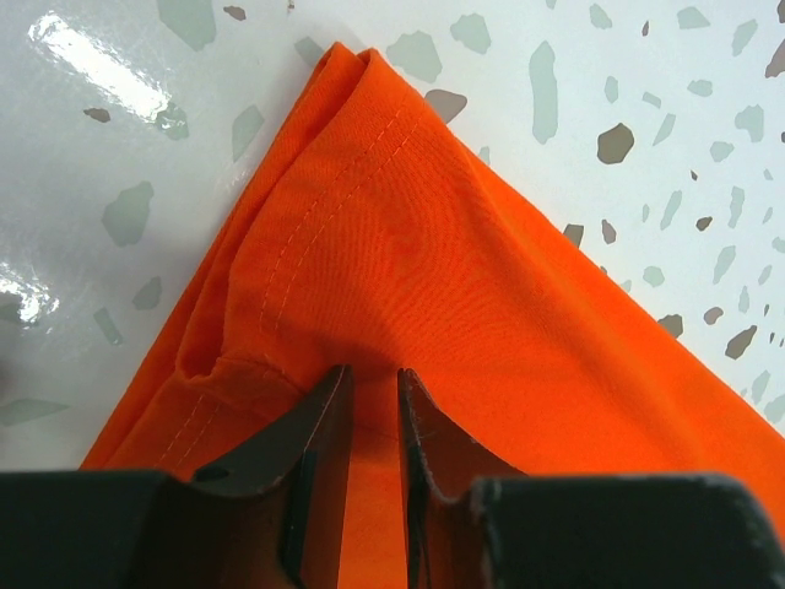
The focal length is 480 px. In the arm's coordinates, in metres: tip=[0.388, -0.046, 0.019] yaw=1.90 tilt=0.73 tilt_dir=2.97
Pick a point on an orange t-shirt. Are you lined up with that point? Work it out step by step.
Orange t-shirt: at (374, 250)
Spot straight below the gripper: (360, 364)
Error right in the image ≈ 0.003 m
Error up in the image ≈ 0.038 m
Image right, in the arm's axes = (cos(yaw), sin(yaw)) = (cos(1.90), sin(1.90)) = (-0.323, 0.946)
Image up, in the arm's axes = (-sin(yaw), cos(yaw)) = (-0.946, -0.323)
Move = error right × image right + error up × image up = 0.003 × (-0.323, 0.946) + 0.038 × (-0.946, -0.323) = (-0.037, -0.009) m
Target = tip + move = (0.388, -0.046) + (-0.037, -0.009) = (0.351, -0.055) m
Distance to move = √((-0.037)² + (-0.009)²) = 0.038 m
Lined up (within 0.02 m)? 0.038 ≥ 0.02, so no
